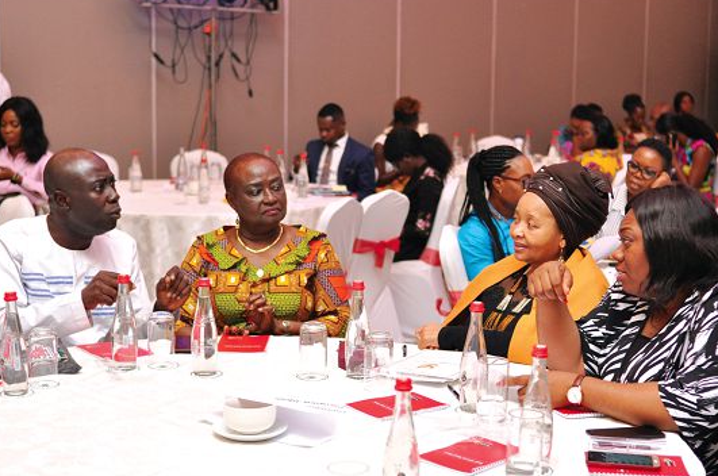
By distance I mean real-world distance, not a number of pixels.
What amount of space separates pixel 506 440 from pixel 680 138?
6.80 meters

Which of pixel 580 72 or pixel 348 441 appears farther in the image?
pixel 580 72

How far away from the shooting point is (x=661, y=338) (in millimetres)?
2416

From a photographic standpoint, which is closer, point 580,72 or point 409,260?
point 409,260

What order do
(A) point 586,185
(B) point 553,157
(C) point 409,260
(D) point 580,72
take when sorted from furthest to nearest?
1. (D) point 580,72
2. (B) point 553,157
3. (C) point 409,260
4. (A) point 586,185

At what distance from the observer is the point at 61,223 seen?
339 cm

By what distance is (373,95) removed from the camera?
34.7 feet

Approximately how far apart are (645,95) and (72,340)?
38.9 ft

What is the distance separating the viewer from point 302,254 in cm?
350

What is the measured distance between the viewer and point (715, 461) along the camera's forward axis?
7.60ft

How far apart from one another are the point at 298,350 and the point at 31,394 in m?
0.78

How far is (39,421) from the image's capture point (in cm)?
227

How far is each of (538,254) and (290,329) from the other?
844mm

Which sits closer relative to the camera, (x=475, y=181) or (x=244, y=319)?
(x=244, y=319)

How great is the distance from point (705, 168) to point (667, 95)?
20.9ft

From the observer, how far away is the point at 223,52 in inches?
367

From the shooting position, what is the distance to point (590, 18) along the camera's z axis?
12.9 metres

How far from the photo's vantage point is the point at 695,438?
2226 mm

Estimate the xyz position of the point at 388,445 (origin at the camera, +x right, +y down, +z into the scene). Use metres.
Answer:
(0.05, 0.36, 1.75)

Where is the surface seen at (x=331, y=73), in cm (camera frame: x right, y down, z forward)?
(-27, -164, 1022)

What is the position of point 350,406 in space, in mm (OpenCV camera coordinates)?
(-19, 391, 2363)

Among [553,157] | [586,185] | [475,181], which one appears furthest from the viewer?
[553,157]

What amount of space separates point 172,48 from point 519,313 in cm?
657
